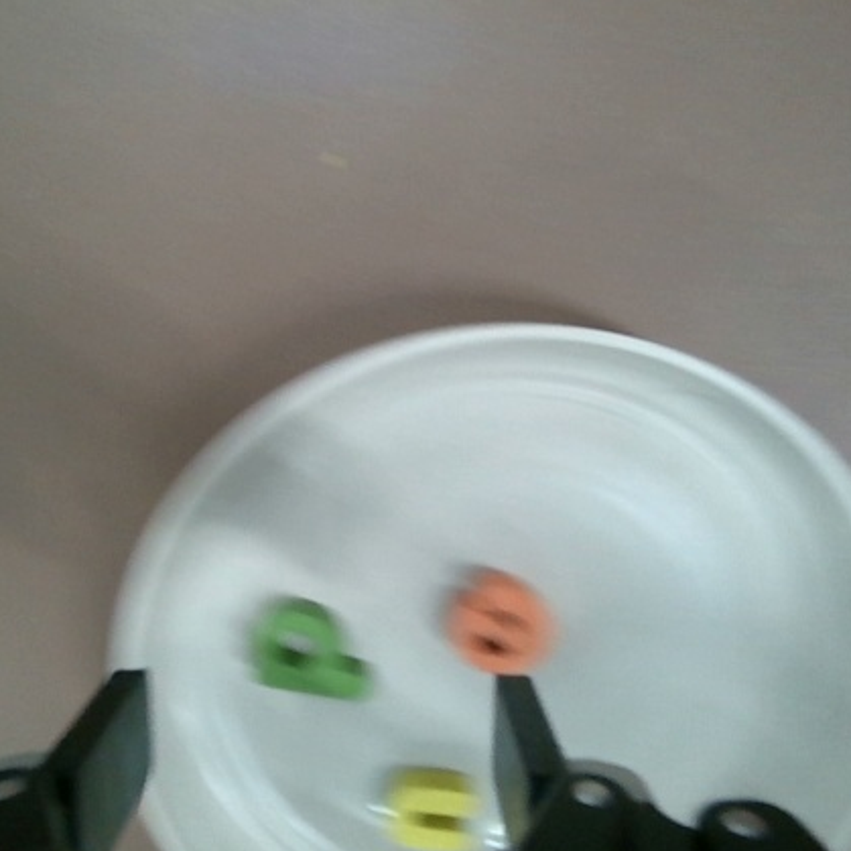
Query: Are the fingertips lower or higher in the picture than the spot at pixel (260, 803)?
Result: higher
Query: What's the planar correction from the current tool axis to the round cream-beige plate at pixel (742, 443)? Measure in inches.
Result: right: 3.9 in, up: 2.0 in
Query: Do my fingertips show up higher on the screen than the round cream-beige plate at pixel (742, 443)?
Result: no
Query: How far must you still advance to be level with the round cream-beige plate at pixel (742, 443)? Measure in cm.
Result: 3.3 cm
